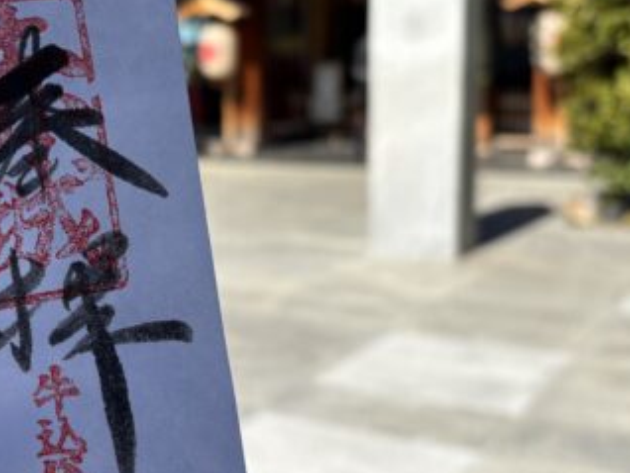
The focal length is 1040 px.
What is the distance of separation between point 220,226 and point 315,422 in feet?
15.5

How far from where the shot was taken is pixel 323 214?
9479mm

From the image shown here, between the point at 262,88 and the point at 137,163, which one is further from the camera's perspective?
the point at 262,88

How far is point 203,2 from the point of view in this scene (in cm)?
1279

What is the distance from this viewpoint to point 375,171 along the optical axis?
770cm

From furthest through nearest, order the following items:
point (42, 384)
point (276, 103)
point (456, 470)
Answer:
1. point (276, 103)
2. point (456, 470)
3. point (42, 384)

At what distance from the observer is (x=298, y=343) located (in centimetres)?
540

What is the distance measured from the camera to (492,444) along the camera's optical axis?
4.07 m

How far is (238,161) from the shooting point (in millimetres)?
13403

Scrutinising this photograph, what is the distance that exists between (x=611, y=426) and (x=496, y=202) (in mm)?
5881

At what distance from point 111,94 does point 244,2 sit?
40.6 feet

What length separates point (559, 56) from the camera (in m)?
9.18

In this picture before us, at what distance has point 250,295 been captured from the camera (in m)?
6.41

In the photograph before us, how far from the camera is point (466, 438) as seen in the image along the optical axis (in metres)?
4.12

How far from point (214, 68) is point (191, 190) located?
12.3 metres

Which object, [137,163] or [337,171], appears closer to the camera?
[137,163]

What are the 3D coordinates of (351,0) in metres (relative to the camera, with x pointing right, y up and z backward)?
(0.49, 3.24, -14.24)

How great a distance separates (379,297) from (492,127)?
6.96 meters

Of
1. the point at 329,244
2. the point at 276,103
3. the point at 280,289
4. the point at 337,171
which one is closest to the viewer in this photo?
the point at 280,289

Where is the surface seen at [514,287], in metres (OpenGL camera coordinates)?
(1.25, -0.32, -6.67)

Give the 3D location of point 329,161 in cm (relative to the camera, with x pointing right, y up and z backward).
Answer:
(18, 95, -1306)

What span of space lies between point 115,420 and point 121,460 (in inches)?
1.6

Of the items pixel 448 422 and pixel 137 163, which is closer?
pixel 137 163
